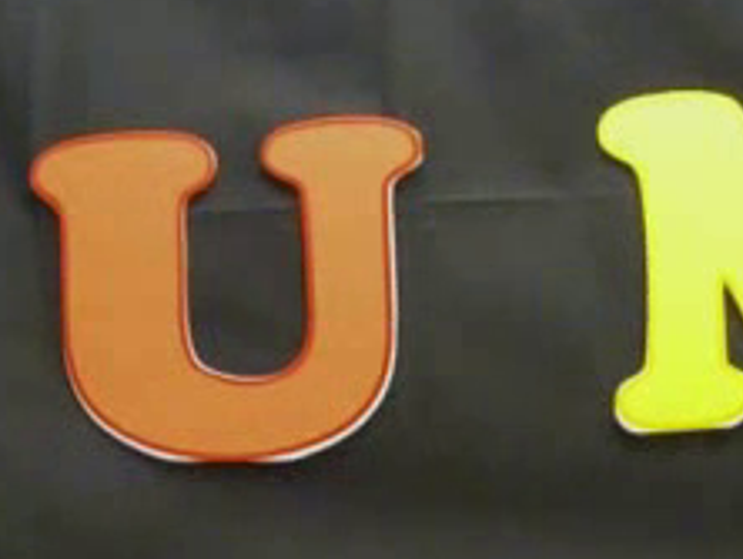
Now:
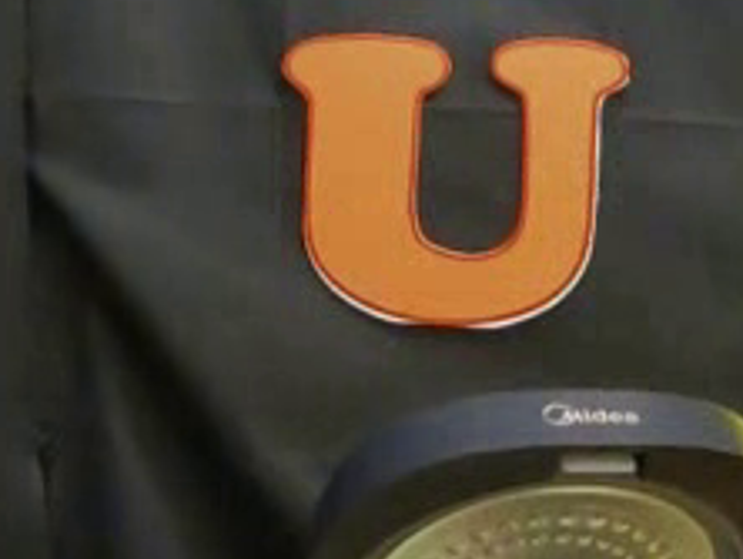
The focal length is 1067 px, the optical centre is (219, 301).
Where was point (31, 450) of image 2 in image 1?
out of view
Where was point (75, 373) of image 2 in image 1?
out of view
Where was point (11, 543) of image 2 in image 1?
out of view
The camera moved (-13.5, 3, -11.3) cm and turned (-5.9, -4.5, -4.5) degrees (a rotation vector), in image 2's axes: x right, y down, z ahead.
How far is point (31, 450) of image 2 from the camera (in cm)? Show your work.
Match in image 1: out of view, so can't triangulate
Depth by eye ≈ 103.4 cm
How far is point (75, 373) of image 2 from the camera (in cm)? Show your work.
Match in image 1: out of view, so can't triangulate
Depth by eye ≈ 104.9 cm
